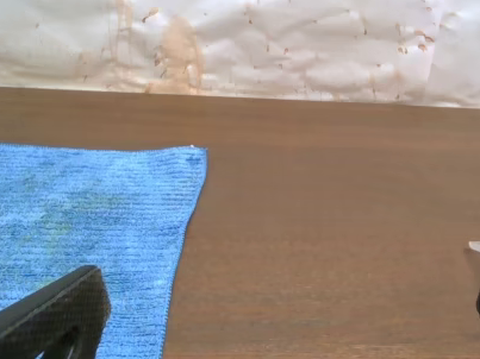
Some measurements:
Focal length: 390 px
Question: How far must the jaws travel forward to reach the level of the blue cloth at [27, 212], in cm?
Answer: 20.0 cm

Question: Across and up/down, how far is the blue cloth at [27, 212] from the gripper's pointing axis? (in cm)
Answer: 24.8 cm to the left, 13.6 cm down

